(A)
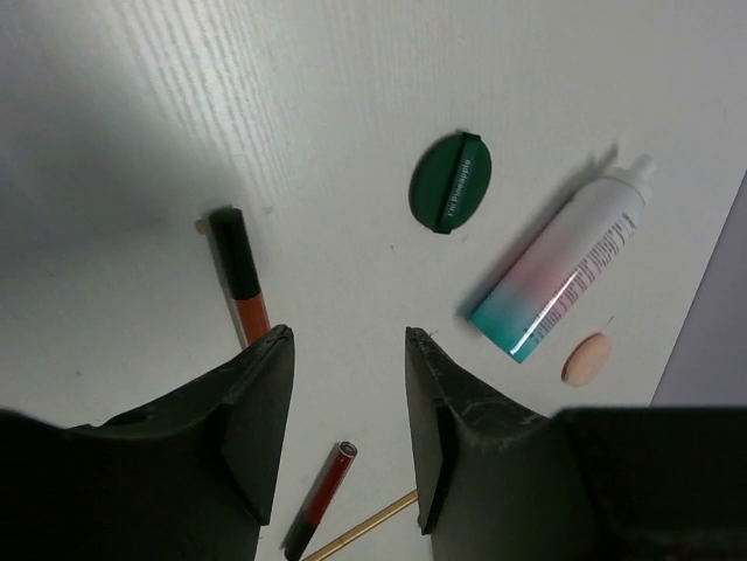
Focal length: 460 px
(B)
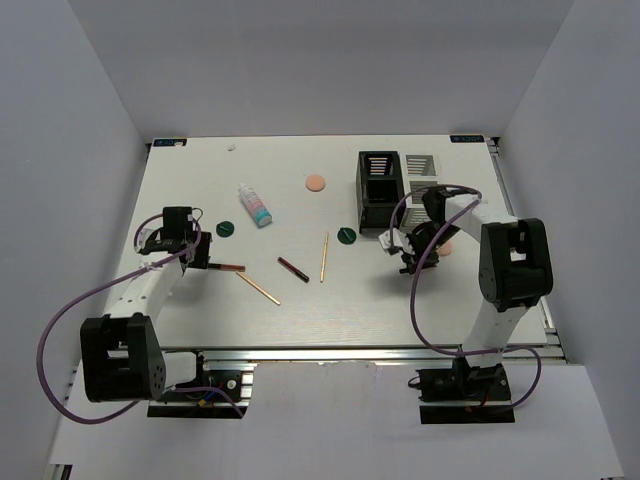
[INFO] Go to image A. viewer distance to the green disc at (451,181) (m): 0.23
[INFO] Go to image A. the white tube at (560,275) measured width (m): 0.04
